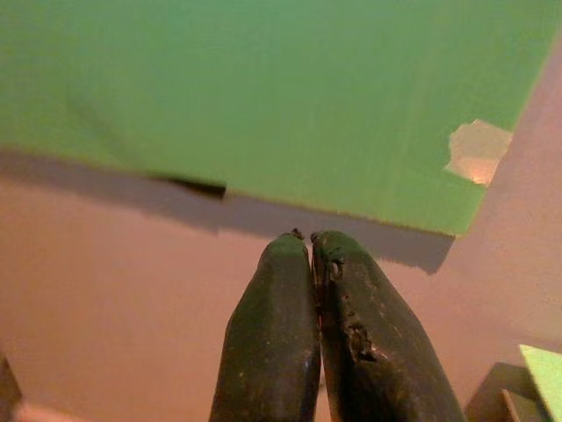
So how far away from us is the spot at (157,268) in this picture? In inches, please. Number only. 16.8
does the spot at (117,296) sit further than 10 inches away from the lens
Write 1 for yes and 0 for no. 1
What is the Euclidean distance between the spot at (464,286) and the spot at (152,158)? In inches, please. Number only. 13.0
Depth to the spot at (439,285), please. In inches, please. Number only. 14.0
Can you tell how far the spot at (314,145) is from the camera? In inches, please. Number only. 11.7
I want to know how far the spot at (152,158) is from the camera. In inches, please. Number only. 13.2
